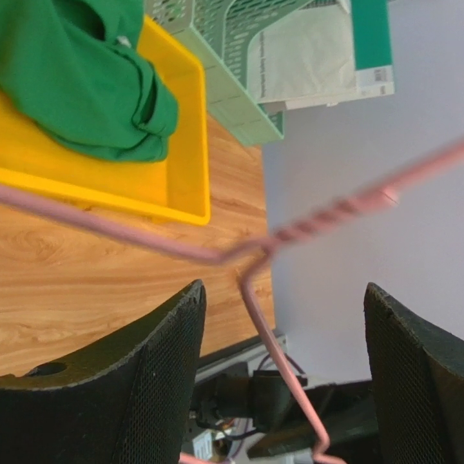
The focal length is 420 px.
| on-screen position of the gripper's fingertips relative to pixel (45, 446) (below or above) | above |
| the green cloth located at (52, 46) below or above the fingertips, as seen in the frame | above |
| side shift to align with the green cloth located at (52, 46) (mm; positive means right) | -209 |
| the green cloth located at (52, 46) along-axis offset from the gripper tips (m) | 0.28 |
